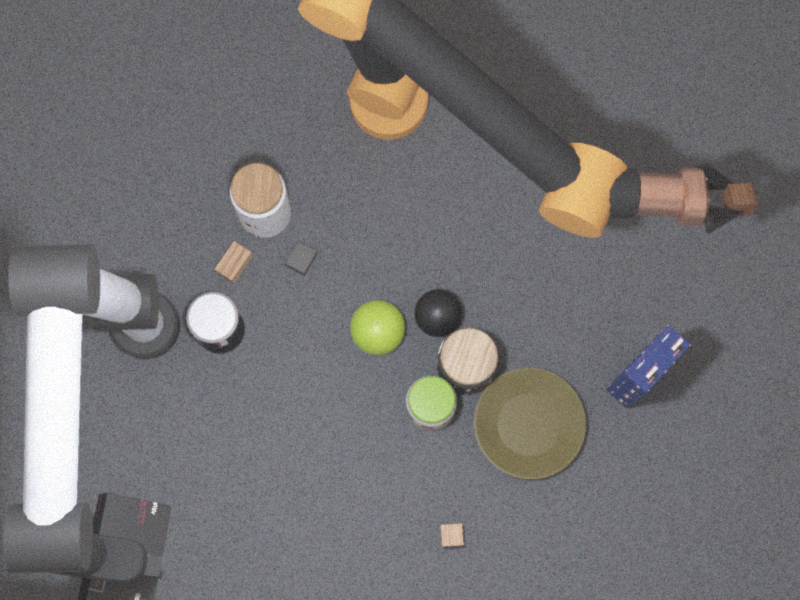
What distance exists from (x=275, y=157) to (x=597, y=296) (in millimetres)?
537

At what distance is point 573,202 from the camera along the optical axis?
1.996 meters

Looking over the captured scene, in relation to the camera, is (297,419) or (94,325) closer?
(94,325)

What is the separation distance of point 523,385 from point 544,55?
523mm

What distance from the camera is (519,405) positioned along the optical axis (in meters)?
2.221

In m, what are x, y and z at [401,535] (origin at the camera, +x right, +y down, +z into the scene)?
(0.002, 0.345, 2.188)

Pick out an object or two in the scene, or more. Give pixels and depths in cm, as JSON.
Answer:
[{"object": "plate", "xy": [529, 423], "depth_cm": 221.6}, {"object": "cube", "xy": [451, 535], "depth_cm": 215.8}]

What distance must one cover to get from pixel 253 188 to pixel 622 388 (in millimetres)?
601

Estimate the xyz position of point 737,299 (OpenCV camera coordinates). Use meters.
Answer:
(0.511, -0.001, 2.258)

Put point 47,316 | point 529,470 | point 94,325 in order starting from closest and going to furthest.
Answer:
point 47,316, point 94,325, point 529,470

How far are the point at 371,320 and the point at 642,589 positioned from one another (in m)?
0.557

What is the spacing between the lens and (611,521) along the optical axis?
219.3cm

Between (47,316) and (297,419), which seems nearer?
(47,316)

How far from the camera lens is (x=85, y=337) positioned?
224.2 cm

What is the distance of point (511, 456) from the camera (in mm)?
2203

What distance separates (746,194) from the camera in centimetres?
205.2

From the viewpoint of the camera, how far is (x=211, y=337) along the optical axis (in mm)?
2131

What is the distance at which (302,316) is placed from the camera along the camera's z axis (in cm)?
225.0
